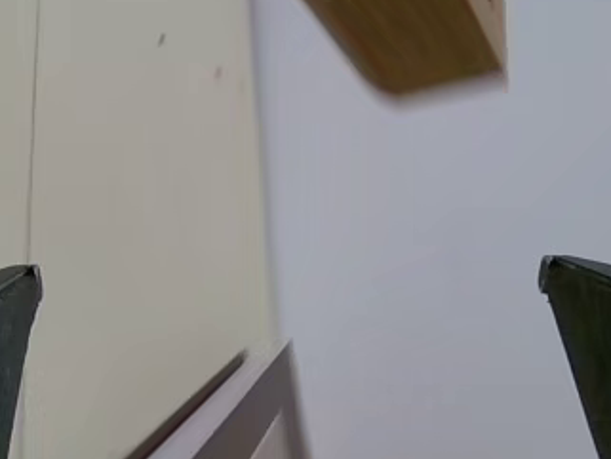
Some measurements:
Query: Order point (2, 444) and point (431, 40) by distance to the camera: which is closest?
Result: point (2, 444)
Query: Can you estimate how far point (248, 145) is from point (244, 383)?
Result: roughly 24.0 cm
Query: Let me know the depth of point (23, 12).
Result: roughly 29.1 cm
Query: Find the real distance, not the image one, between point (431, 40) and point (598, 419).
Result: roughly 7.2 cm
Query: Measure point (2, 444) to point (23, 12), straight line.
Result: roughly 24.8 cm
Query: Could you estimate how far point (248, 145) is from the camera?
Result: roughly 62.4 cm
Query: Which is the more faraway one, point (244, 383) or point (421, 52)?
Result: point (244, 383)
Query: Point (598, 419) is how far from the camera?
Result: roughly 9.6 cm
